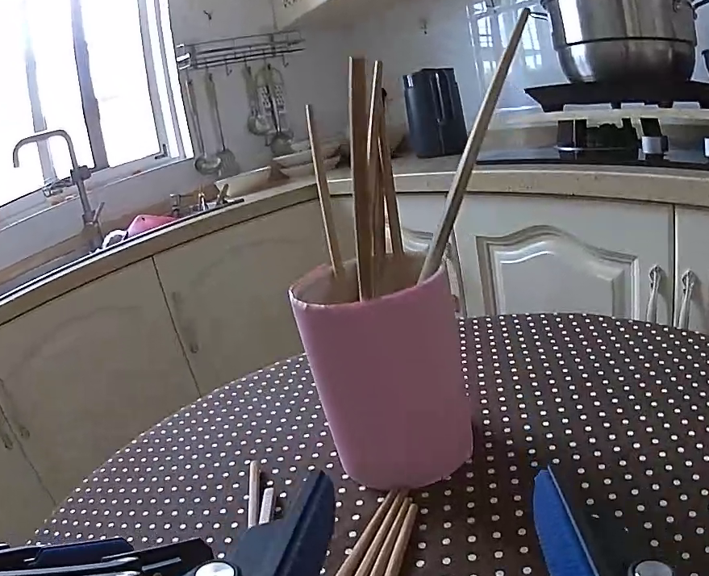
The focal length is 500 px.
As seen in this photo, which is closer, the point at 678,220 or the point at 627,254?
the point at 678,220

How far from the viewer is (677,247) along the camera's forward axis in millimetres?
522

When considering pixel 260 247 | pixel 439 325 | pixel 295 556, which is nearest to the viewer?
pixel 295 556

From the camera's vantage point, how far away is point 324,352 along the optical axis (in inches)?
9.24

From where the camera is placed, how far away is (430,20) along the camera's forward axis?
4.739ft

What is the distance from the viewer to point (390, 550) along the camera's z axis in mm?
205

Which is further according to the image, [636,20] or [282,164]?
[282,164]

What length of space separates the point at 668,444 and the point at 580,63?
29.32 inches

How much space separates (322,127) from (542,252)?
122.1 cm

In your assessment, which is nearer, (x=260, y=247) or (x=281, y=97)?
(x=260, y=247)

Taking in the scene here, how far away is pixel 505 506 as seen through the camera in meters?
0.22

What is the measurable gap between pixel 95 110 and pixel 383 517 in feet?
5.31

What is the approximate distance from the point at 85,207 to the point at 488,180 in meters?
1.07

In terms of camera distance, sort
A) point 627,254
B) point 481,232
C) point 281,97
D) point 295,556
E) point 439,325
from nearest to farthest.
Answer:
1. point 295,556
2. point 439,325
3. point 627,254
4. point 481,232
5. point 281,97

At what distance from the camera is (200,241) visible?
1009 millimetres

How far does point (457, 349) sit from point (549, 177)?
1.620 ft

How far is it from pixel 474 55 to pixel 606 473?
4.702 ft

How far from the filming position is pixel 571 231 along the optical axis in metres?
0.66

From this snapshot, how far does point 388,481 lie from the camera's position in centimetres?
24.8

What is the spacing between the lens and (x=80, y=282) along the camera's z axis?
874 mm

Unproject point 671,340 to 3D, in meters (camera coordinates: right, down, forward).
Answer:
(0.239, 0.035, 0.322)

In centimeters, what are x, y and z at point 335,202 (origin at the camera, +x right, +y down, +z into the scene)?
(-4.5, -19.7, 114.2)

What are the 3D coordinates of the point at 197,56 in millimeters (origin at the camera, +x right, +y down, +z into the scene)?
(-536, -767, 1459)
